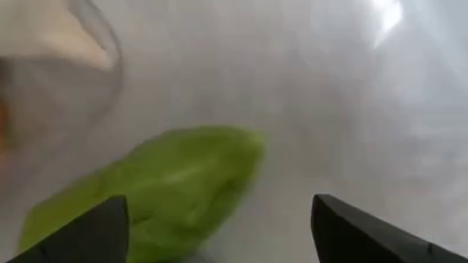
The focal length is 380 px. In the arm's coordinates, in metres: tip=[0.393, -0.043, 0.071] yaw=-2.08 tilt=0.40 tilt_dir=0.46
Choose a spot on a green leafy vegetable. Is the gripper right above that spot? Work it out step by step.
Green leafy vegetable: at (184, 176)
Where the gripper would land: (260, 168)
Gap right in the picture ≈ -0.029 m
Gap up in the picture ≈ 0.000 m
Picture right, in the arm's axes = (cos(yaw), sin(yaw)) = (cos(-2.08), sin(-2.08)) = (-0.487, -0.873)
Picture up, in the arm's axes = (-sin(yaw), cos(yaw)) = (0.873, -0.487)
Move = gap right × picture right + gap up × picture up = -0.029 × (-0.487, -0.873) + 0.000 × (0.873, -0.487) = (0.014, 0.025) m
Target = tip + move = (0.393, -0.043) + (0.014, 0.025) = (0.407, -0.018) m
Distance to move = √(0.014² + 0.025²) = 0.029 m
Lined up (within 0.02 m)? 0.029 ≥ 0.02, so no
